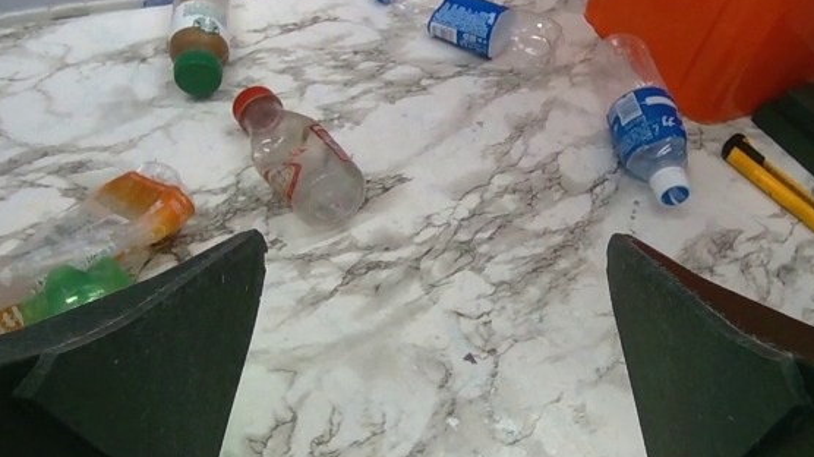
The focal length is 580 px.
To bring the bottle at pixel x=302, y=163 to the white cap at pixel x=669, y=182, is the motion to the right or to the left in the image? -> right
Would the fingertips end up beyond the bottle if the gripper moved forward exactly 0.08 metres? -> no
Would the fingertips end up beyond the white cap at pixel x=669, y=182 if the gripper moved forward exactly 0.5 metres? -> yes
